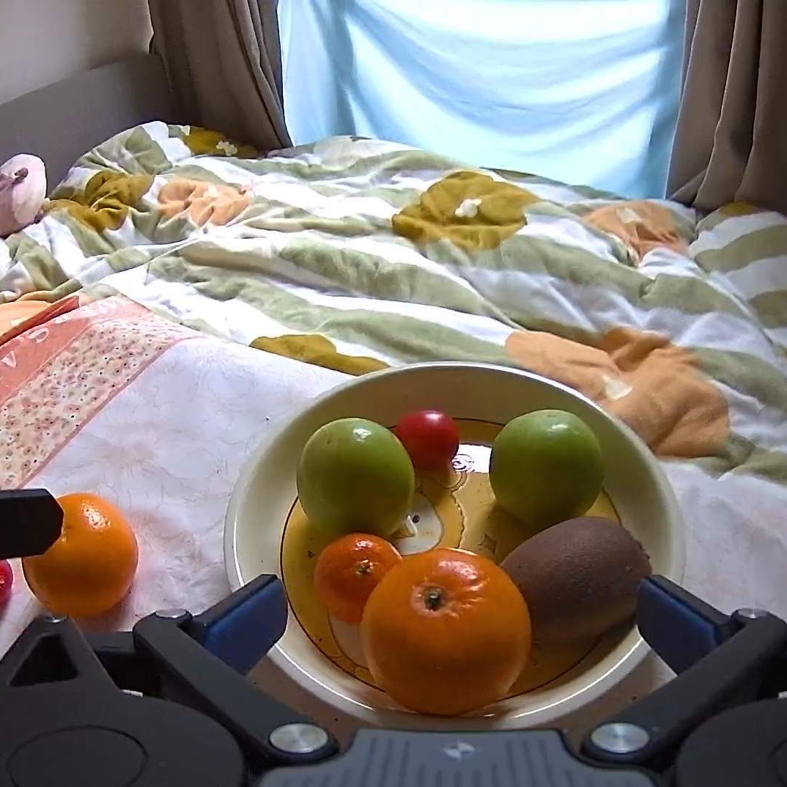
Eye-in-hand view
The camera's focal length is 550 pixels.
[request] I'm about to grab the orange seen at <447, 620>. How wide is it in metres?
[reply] Approximately 0.06m
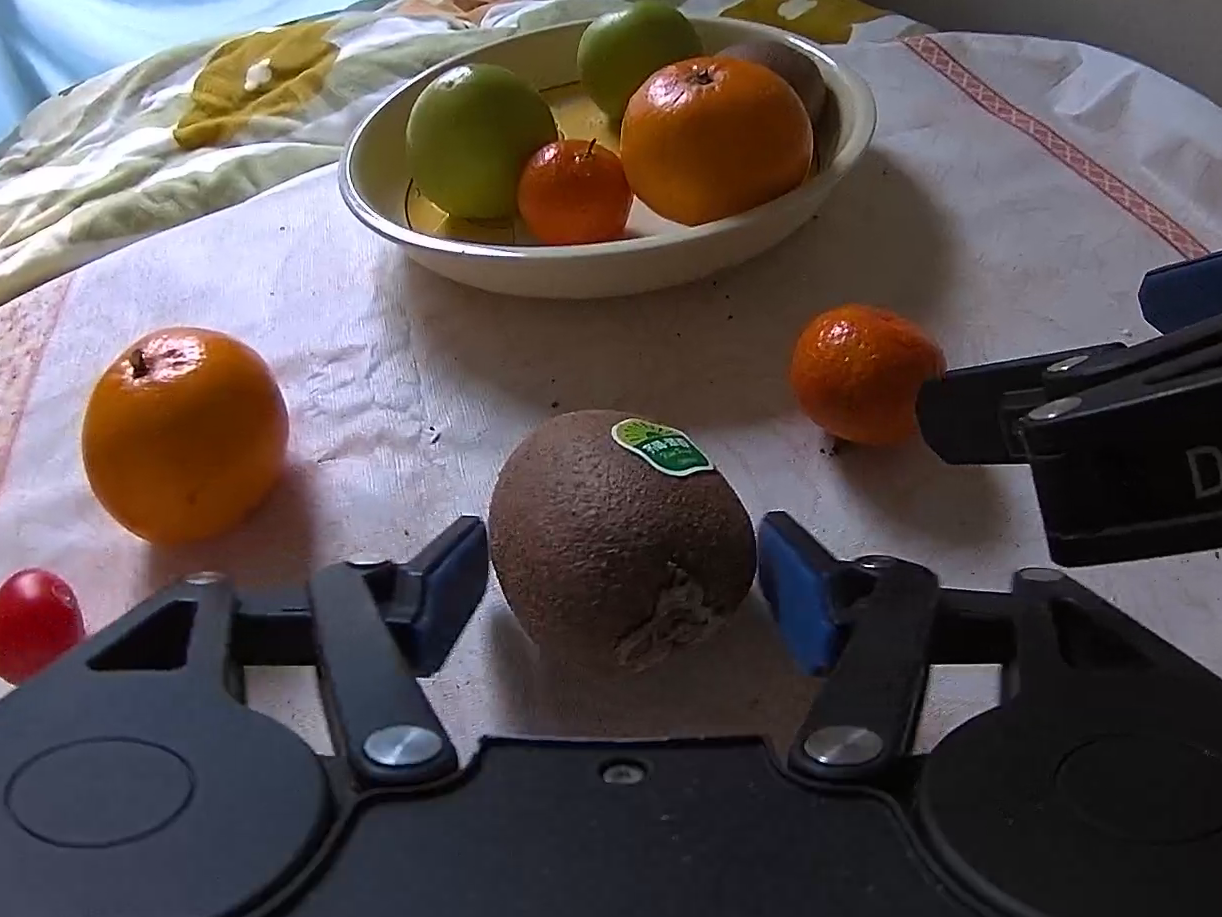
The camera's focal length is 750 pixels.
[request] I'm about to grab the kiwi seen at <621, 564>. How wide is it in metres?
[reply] Approximately 0.05m
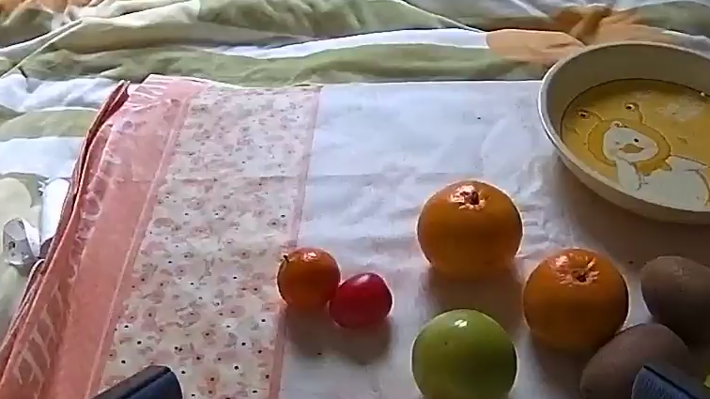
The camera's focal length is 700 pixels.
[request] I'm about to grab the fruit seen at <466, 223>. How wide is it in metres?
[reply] Approximately 0.06m
